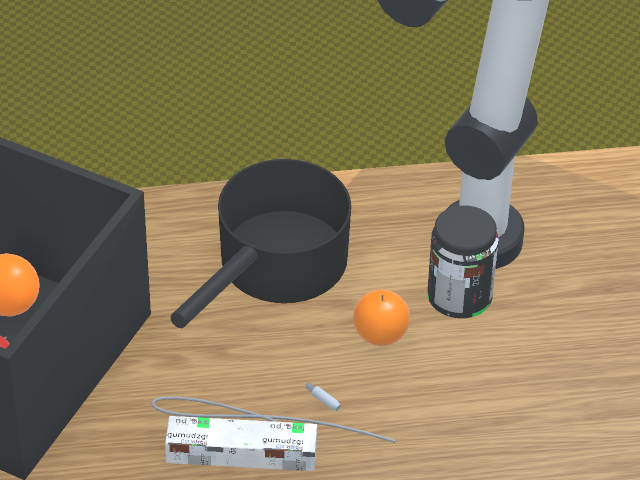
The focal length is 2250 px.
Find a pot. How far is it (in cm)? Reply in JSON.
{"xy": [278, 235], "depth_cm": 294.8}
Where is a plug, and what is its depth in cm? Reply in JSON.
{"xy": [323, 397], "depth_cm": 274.7}
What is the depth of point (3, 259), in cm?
280.4
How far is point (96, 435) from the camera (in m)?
2.716
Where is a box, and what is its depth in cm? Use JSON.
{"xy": [241, 443], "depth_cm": 266.3}
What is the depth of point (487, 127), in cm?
275.3
